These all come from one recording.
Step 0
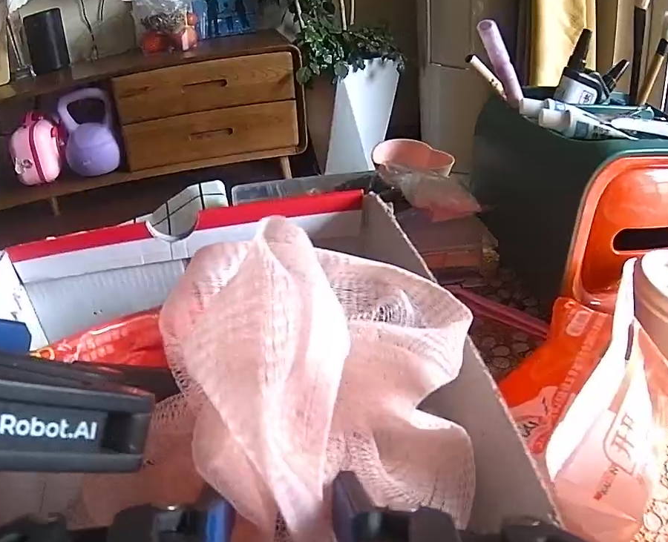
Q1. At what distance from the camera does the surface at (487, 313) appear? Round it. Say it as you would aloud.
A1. Fifteen inches

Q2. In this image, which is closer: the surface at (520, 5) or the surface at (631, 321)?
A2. The surface at (631, 321)

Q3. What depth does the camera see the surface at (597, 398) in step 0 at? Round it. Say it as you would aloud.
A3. Eight inches

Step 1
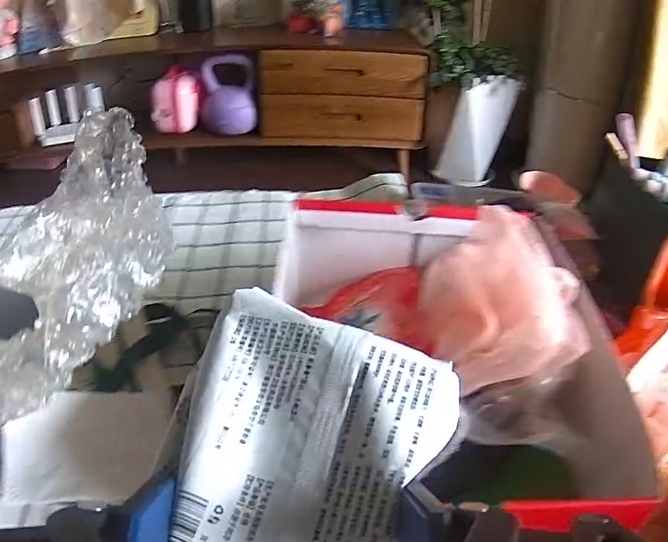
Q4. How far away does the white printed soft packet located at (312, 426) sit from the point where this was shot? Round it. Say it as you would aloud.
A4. Five inches

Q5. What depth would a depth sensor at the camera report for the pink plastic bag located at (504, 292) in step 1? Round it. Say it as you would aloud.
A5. Thirteen inches

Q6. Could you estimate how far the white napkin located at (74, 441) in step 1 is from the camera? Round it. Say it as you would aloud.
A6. Fourteen inches

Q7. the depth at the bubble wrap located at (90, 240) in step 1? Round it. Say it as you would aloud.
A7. Seven inches

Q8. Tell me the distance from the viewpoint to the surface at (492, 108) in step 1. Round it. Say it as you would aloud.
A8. Sixty-eight inches

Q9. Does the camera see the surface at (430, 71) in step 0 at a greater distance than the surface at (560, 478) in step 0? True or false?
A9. True

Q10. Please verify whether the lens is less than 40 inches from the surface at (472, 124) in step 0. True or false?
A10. False

